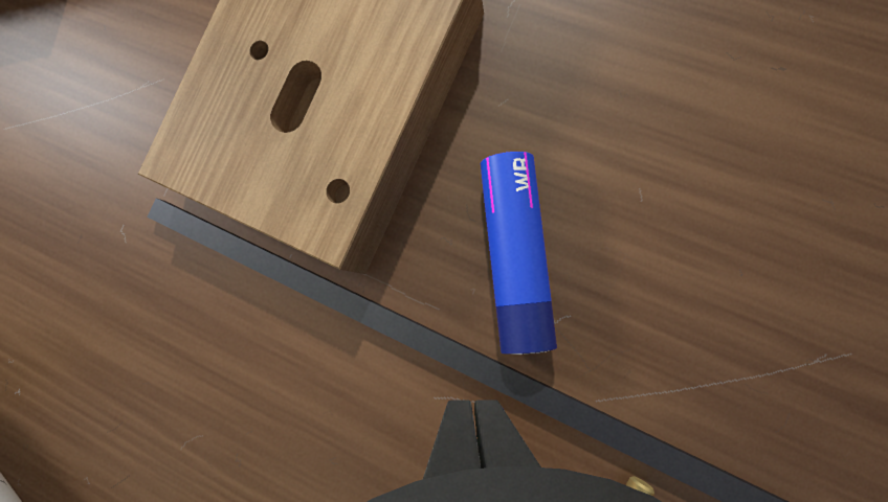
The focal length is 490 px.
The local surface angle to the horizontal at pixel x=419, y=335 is 0°.
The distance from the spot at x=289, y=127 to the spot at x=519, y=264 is 97 mm.
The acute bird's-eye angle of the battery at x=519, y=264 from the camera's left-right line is 84°.
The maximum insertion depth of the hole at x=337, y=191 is 8 mm.
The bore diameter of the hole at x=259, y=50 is 7 mm.
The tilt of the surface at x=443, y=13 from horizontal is 0°.
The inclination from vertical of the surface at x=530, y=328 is 82°.
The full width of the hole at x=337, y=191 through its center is 8 mm.
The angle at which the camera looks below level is 79°.
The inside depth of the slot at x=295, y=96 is 13 mm.
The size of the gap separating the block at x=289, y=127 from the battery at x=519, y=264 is 24 mm.
